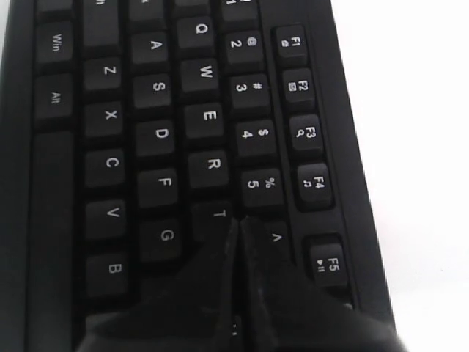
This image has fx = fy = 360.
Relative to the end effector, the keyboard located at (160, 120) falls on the left.
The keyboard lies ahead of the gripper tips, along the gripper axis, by 1.3 inches.
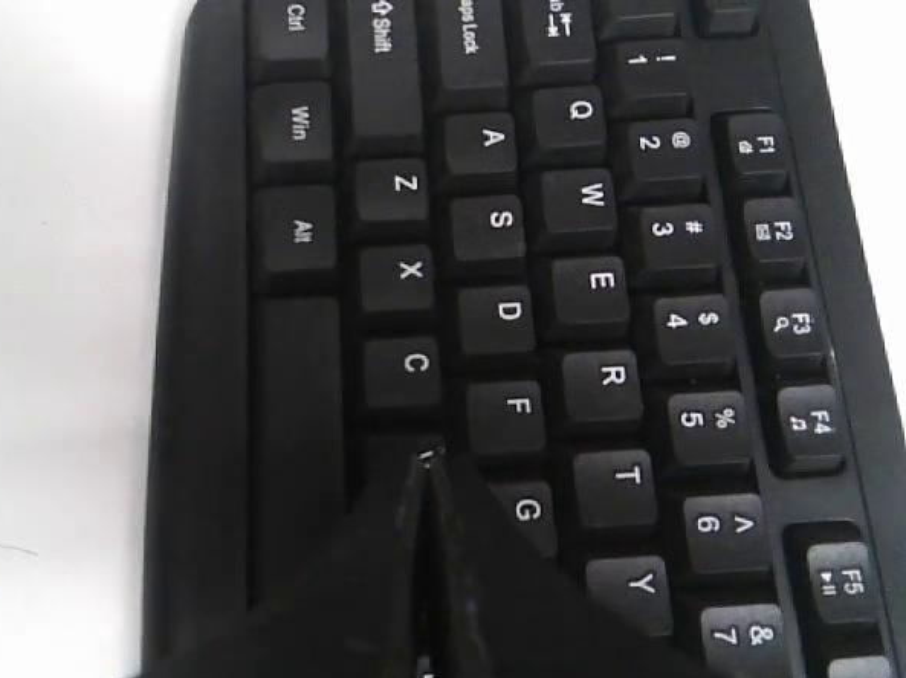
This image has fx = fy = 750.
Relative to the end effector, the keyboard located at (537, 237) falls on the right.
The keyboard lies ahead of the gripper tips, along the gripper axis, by 1.9 inches.
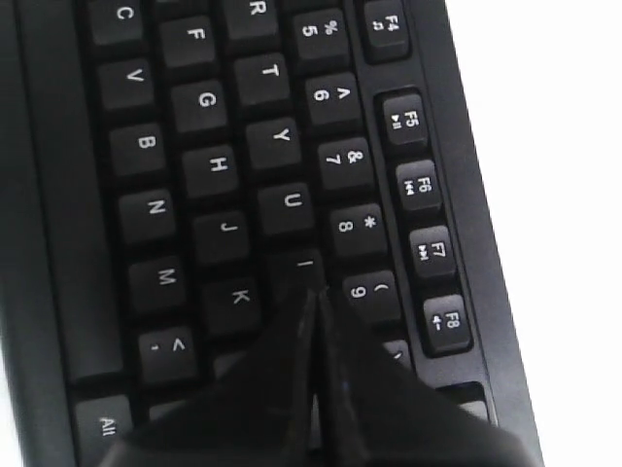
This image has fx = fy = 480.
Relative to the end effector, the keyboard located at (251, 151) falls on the left.
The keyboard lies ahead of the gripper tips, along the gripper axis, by 1.2 inches.
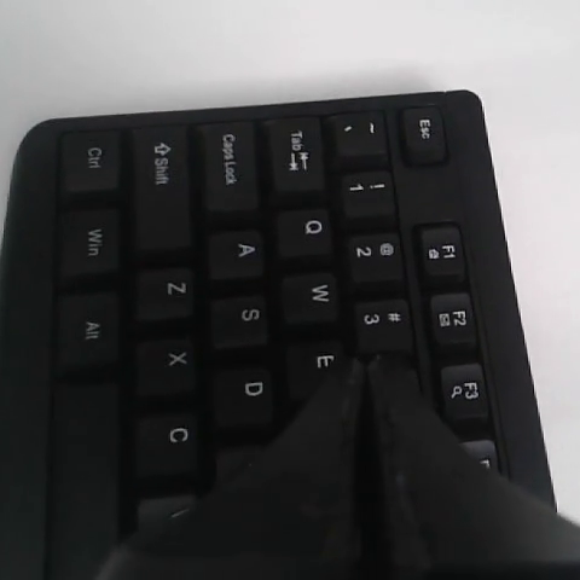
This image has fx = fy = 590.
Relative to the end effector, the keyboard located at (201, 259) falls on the left.
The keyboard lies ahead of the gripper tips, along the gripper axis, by 2.0 inches.
